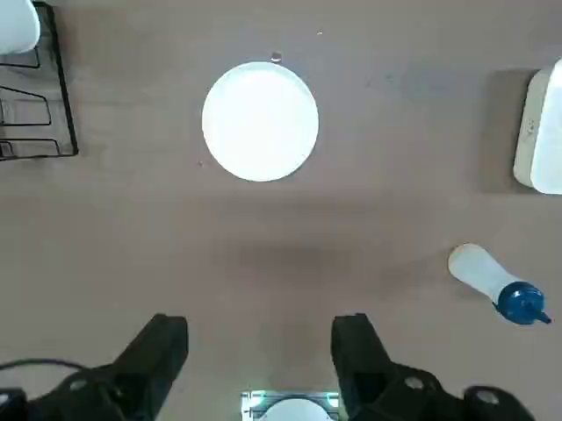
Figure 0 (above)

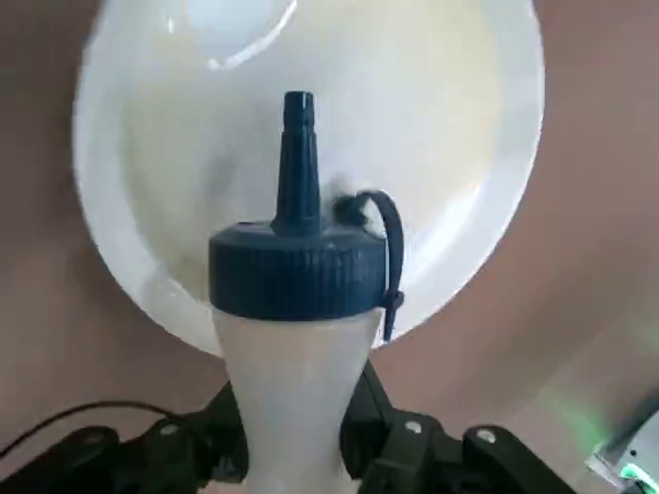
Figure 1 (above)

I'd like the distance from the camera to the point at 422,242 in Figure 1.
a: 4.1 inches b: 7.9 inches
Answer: b
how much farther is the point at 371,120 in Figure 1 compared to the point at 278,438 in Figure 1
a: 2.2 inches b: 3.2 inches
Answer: a
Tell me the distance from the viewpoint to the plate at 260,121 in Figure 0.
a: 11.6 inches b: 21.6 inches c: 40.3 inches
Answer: b
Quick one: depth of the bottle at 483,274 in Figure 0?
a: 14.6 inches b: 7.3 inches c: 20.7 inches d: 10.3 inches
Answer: c
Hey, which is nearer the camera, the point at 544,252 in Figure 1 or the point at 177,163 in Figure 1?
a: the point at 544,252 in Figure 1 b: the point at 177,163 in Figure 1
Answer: b
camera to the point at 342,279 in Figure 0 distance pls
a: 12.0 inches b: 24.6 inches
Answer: b
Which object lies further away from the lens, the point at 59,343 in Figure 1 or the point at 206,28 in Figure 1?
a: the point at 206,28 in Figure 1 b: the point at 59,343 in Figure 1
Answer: b
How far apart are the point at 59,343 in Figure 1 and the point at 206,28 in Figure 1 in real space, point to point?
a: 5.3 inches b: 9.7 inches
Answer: a
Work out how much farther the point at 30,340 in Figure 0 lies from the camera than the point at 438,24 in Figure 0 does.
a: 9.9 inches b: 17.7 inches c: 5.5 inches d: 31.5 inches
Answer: c
